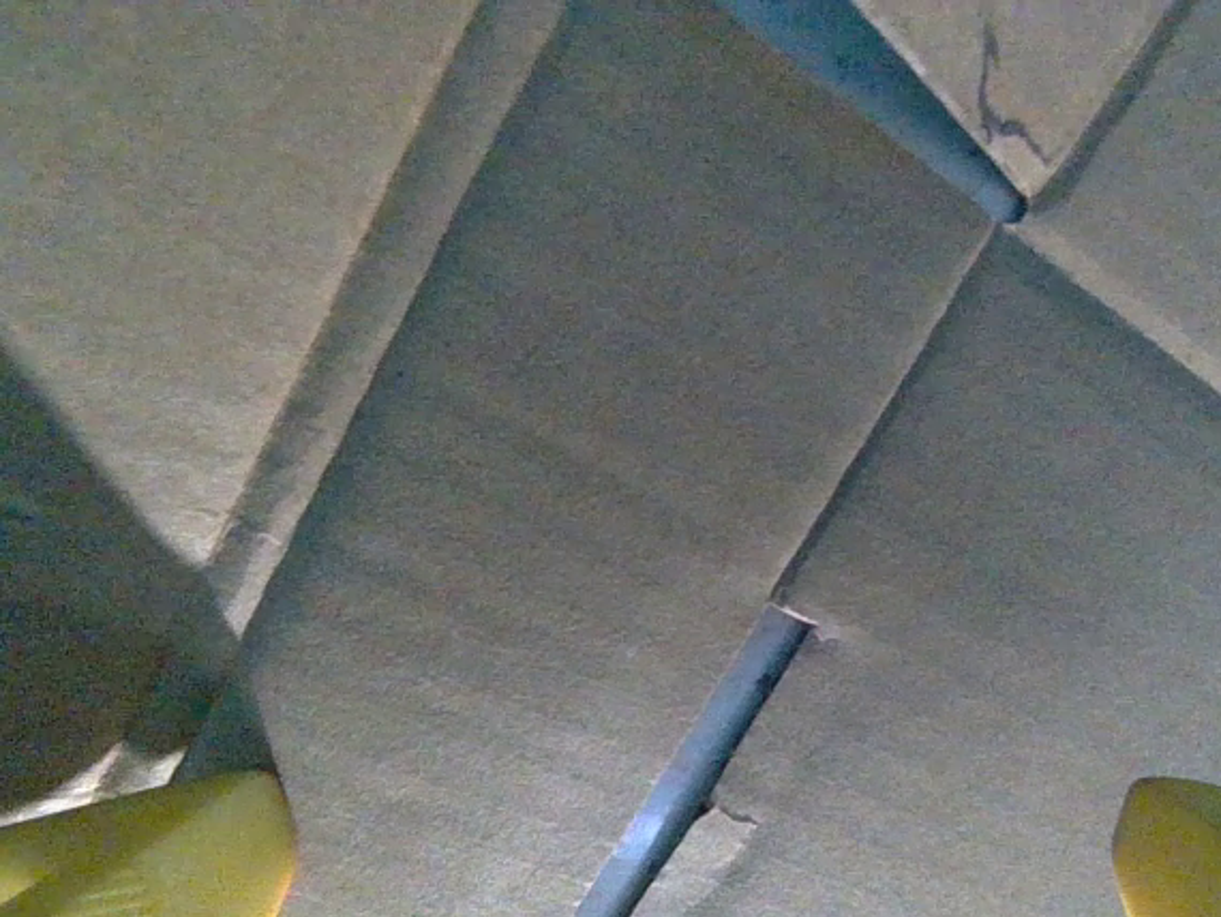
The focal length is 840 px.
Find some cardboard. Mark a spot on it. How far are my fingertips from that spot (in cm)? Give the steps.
Where the fingertips would meet: at (696, 819), depth ≈ 9.3 cm
Cardboard: at (692, 277), depth ≈ 8.7 cm
Ahead = object depth - fingertip depth = 8.7 - 9.3 = -0.6 cm
Right of the fingertips ≈ 0.0 cm
Down from the fingertips ≈ -5.9 cm
Total distance = √(ahead² + right² + down²) = √((-0.6)² + 0.0² + (-5.9)²) = 5.9 cm
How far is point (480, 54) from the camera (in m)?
0.077
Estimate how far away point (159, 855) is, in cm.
7.3
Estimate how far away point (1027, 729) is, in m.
0.114
